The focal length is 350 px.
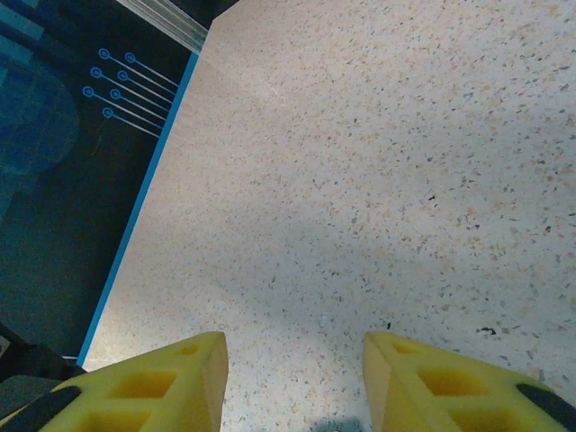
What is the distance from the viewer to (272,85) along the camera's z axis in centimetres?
39.6

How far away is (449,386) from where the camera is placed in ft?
0.235

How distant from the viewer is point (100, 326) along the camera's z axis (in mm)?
555

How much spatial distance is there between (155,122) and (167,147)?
118 mm

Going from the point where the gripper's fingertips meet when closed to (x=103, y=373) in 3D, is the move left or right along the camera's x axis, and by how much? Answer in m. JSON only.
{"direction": "left", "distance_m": 0.038}

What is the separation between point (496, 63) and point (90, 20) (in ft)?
2.130

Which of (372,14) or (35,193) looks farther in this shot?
(35,193)

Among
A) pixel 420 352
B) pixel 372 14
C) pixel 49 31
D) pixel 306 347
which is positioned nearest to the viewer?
pixel 420 352

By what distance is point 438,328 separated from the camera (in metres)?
0.180

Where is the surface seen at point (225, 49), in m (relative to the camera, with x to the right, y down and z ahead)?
(-0.100, -0.267, 0.548)

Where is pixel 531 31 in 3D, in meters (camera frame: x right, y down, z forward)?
(0.135, -0.105, 0.195)

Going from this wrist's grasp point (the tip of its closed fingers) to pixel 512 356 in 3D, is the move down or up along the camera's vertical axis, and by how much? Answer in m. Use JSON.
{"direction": "down", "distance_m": 0.026}

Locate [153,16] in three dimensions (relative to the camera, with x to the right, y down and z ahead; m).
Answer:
(-0.248, -0.370, 0.636)

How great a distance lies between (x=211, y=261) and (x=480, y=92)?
27.9cm

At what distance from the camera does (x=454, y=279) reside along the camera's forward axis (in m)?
0.182

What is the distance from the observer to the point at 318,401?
219mm

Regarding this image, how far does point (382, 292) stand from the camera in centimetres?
21.1

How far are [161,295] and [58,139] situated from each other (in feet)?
1.167

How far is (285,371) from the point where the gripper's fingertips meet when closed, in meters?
0.169

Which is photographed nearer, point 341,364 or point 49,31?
point 341,364

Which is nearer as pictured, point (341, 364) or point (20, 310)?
point (341, 364)

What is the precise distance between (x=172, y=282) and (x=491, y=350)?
1.144 feet

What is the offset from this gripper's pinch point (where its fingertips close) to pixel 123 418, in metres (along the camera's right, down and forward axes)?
(-0.029, -0.002, -0.035)

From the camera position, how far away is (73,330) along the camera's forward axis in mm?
621

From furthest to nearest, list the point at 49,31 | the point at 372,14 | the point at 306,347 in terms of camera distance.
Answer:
the point at 49,31 > the point at 372,14 > the point at 306,347

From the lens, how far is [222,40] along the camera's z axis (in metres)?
0.571

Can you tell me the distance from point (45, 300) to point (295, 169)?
1.752ft
